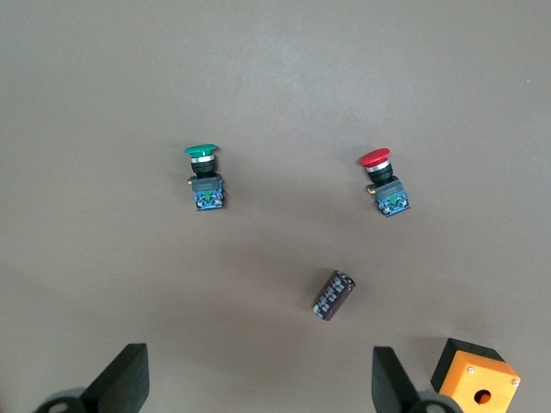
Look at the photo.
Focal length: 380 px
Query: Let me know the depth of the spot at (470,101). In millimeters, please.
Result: Approx. 456 millimeters
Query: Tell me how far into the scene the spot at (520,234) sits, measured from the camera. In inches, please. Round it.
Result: Approx. 19 inches
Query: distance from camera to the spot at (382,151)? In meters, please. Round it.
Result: Approx. 0.45 meters
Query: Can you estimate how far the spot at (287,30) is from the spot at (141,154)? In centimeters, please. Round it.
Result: Approx. 24 centimeters
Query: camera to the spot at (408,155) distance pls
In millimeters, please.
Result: Approx. 474 millimeters
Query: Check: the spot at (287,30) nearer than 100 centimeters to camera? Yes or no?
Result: Yes
